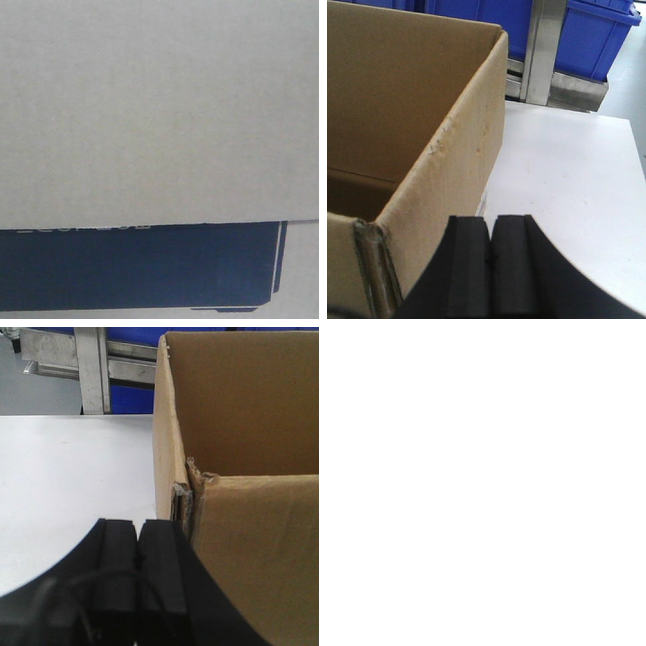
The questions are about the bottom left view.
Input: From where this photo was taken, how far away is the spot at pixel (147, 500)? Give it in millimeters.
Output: about 553 mm
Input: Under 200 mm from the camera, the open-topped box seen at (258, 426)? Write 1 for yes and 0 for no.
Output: 0
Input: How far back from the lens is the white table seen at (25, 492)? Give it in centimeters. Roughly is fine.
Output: about 55 cm
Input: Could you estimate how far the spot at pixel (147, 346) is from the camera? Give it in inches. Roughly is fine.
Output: about 30 in
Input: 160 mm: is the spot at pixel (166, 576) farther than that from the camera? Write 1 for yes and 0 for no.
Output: 0
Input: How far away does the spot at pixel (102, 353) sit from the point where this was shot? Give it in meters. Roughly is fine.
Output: about 0.71 m
